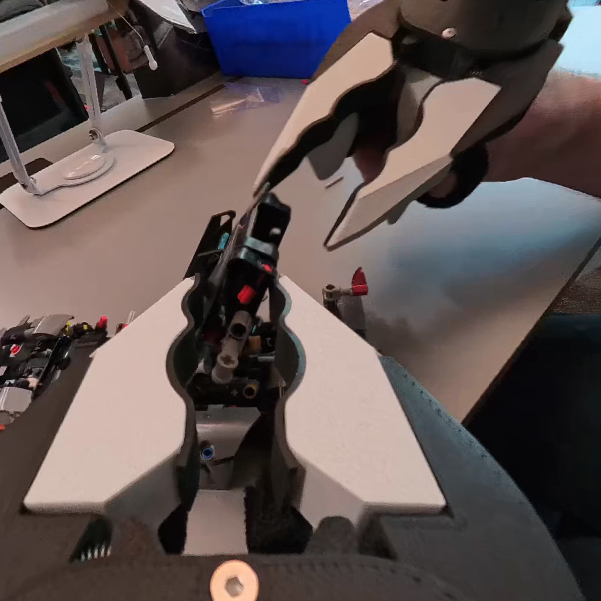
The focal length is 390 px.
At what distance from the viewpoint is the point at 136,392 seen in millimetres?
78

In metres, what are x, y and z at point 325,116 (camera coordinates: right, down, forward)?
(0.010, -0.090, 0.200)

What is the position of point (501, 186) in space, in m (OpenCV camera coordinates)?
(0.168, -0.097, 0.375)

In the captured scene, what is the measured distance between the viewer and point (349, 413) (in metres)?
0.080

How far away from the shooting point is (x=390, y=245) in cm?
33.6

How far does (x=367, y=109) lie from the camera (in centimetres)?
22.8

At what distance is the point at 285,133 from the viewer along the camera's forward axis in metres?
0.199

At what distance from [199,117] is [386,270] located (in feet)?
1.462

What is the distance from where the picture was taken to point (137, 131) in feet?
1.963

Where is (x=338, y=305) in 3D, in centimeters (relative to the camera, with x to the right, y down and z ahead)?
(1.9, 0.3, 23.6)

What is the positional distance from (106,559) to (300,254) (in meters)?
0.303

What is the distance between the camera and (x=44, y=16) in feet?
1.219

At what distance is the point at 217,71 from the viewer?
0.747 meters

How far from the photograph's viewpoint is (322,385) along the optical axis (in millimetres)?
86
